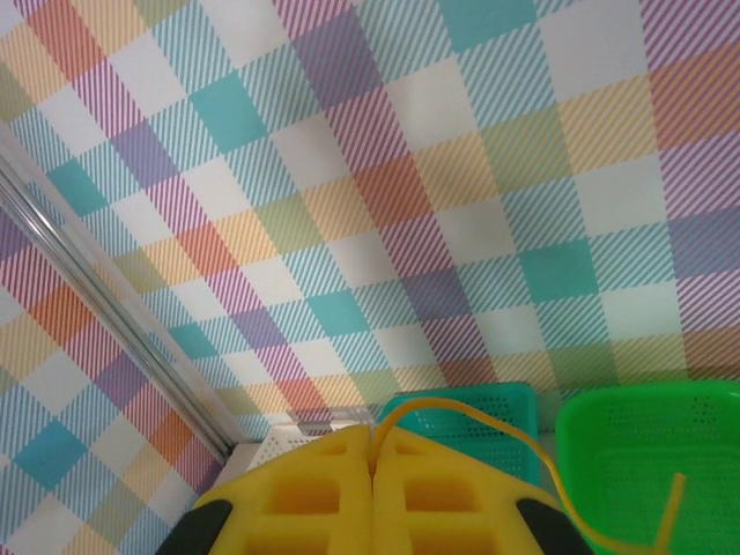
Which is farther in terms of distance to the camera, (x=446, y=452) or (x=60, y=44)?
(x=60, y=44)

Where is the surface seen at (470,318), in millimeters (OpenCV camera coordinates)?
(161, 60, 694)

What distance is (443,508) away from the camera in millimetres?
74

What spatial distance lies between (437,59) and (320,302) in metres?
0.413

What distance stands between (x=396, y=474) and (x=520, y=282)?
603 mm

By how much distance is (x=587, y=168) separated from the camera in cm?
52.5

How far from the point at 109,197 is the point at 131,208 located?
0.138 ft

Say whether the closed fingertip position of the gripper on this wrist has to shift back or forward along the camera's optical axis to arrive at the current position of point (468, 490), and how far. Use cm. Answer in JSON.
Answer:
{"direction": "back", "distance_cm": 2.3}

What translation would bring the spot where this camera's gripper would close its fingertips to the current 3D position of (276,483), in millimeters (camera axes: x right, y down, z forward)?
(-15, -3, -23)

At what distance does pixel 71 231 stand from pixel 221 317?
1.050 feet

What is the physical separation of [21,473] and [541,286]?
2.841 ft

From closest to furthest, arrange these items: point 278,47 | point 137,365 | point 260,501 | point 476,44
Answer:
point 260,501 → point 476,44 → point 278,47 → point 137,365

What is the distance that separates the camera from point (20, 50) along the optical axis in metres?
0.652

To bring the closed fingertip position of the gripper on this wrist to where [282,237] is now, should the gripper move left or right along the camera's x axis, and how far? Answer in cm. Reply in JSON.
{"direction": "left", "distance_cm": 12.9}

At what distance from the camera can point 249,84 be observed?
1.916 ft

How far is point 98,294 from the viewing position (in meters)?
0.881

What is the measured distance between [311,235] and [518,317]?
331mm

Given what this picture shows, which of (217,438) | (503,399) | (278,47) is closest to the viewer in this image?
(278,47)

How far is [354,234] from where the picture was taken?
666 millimetres

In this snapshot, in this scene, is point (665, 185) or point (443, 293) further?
point (443, 293)

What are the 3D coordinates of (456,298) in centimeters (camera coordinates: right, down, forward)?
(13.7, 3.0, 68.0)

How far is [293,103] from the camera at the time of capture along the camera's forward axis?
0.582 metres

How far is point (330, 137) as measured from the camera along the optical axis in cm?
59.3

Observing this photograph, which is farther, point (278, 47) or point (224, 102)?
point (224, 102)

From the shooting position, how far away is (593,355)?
2.187 feet

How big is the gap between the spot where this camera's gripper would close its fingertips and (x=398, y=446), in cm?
1.2

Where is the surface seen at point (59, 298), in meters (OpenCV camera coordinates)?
(-0.566, 0.037, 0.836)
